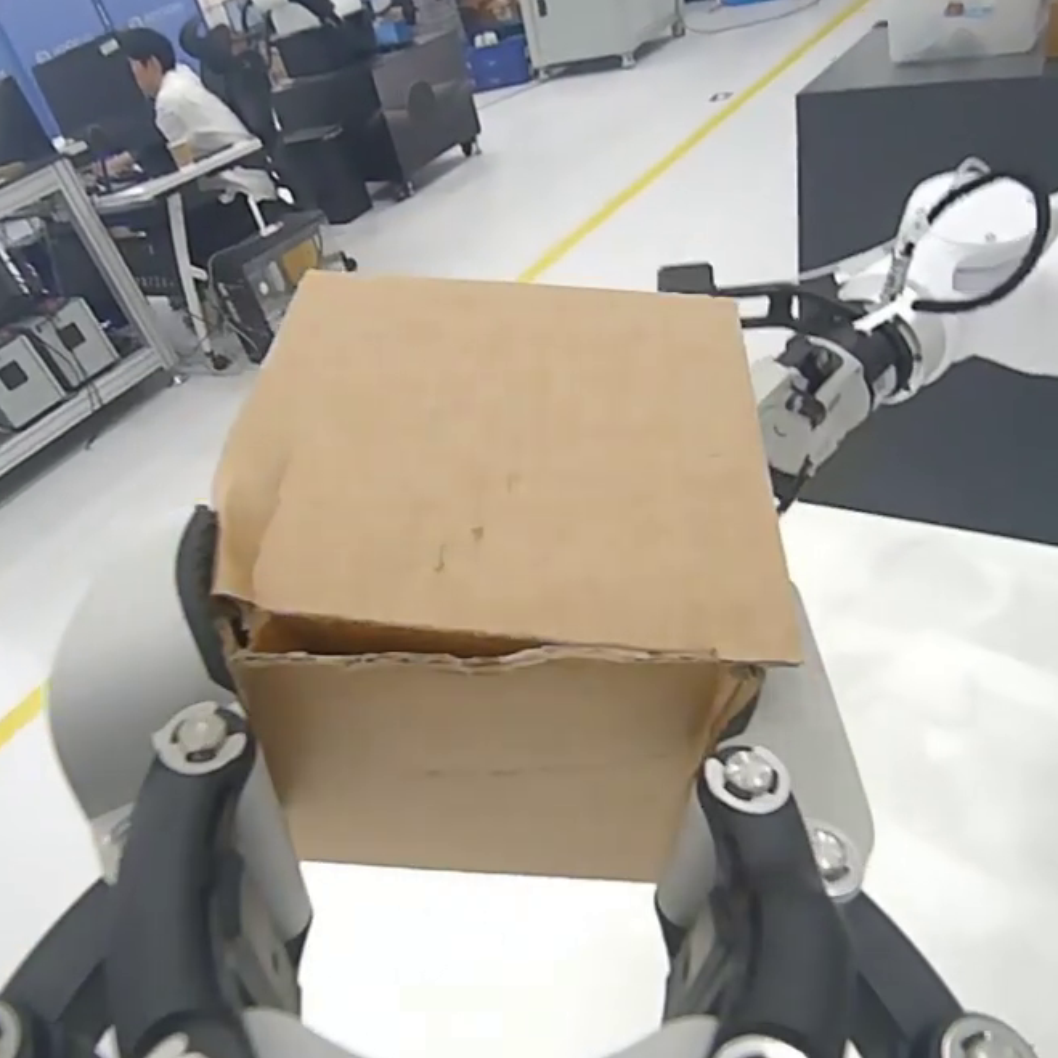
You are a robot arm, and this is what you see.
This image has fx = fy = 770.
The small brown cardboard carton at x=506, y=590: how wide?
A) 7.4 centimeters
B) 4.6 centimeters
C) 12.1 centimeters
A

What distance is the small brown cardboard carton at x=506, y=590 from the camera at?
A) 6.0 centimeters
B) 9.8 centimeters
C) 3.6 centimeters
B

